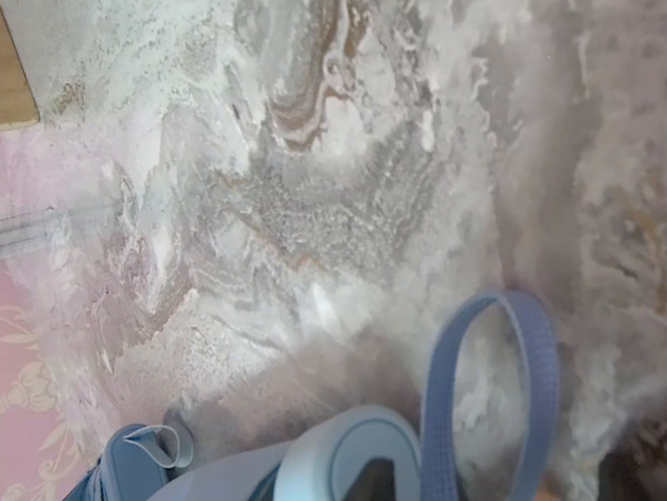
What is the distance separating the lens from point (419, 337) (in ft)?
0.420

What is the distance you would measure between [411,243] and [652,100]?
6.4 cm

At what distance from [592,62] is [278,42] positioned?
0.298 ft

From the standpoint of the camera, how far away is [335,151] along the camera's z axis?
134 mm

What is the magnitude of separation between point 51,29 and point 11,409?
0.659 m

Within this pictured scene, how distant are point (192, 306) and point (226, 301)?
4.0 cm

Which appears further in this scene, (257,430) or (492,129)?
(257,430)

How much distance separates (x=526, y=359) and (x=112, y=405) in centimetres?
47.1

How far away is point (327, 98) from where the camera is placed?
13.1 centimetres

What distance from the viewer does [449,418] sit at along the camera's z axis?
0.338ft

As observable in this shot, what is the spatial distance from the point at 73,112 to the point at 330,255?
24.3cm

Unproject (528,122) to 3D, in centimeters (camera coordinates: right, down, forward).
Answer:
(3.2, -2.0, 8.3)

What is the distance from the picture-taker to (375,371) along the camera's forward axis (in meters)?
0.150

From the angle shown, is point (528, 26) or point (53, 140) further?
point (53, 140)

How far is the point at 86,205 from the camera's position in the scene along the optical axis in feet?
1.239

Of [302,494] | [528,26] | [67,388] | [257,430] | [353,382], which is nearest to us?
[528,26]

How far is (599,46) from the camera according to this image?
0.068 metres

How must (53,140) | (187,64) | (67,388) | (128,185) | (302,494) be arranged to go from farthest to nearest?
(67,388) → (53,140) → (128,185) → (187,64) → (302,494)

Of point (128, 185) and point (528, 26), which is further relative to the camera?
point (128, 185)

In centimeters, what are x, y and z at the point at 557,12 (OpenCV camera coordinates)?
(3.3, -3.3, 7.2)

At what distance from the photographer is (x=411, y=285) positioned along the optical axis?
0.410 feet

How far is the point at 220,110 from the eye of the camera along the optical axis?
7.15 inches

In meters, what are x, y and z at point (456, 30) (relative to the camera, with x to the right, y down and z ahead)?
(0.021, -0.036, 0.090)
